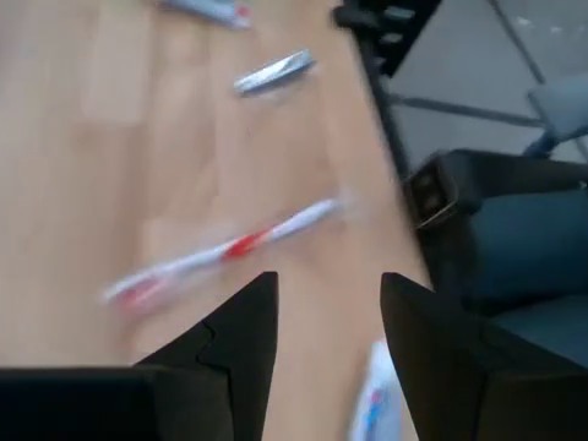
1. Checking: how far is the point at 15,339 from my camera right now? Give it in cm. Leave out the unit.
19.2
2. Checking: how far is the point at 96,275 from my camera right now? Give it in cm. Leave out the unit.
21.9
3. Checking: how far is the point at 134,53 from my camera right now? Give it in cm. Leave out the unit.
31.2
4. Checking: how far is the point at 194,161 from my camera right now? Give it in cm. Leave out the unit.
27.8
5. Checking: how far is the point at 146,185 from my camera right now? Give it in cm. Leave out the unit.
25.7
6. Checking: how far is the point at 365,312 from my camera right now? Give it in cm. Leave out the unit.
25.8
